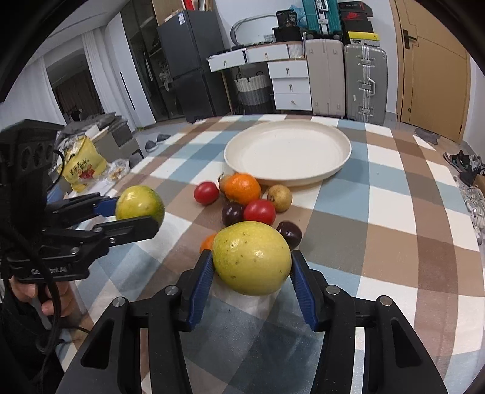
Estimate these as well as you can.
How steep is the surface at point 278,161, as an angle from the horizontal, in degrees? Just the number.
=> 1
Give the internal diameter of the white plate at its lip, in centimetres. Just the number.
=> 19.1
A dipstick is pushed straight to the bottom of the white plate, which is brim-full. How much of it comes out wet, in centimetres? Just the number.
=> 2.5
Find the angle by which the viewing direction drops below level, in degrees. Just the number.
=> 40
